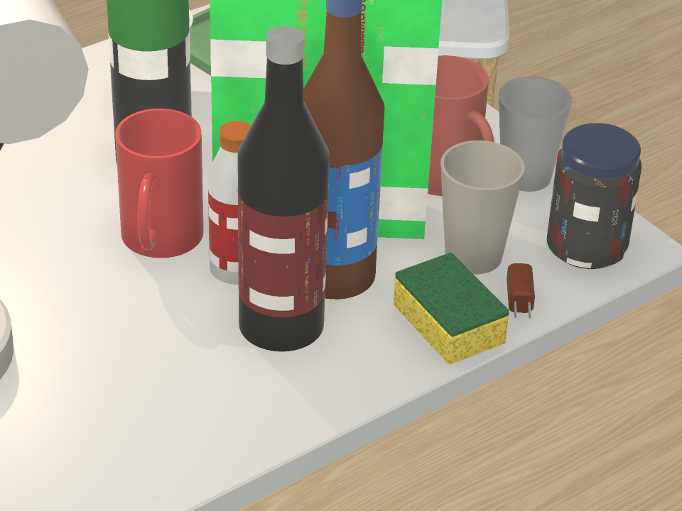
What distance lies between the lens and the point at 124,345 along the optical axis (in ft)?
5.28

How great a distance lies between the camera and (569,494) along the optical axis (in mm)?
2721

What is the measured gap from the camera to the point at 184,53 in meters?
1.73

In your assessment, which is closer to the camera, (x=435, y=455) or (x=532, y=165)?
(x=532, y=165)

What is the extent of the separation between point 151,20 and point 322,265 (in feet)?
0.96

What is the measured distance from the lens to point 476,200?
64.38 inches

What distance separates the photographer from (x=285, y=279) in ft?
5.12

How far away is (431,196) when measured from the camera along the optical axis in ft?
5.88

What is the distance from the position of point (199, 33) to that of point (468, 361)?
0.58 meters

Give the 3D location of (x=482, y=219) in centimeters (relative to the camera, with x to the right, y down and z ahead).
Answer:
(12.7, -3.2, 165.1)

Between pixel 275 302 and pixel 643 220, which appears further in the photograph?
pixel 643 220

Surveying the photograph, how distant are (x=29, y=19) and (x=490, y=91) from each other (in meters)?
1.59

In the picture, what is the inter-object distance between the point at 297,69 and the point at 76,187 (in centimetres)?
40.4

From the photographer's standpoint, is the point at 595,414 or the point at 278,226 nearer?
the point at 278,226

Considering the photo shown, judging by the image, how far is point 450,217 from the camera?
5.473 feet

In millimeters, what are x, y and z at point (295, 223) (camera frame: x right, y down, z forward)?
(-37, -27, 1522)

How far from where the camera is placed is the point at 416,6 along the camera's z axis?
1578 millimetres
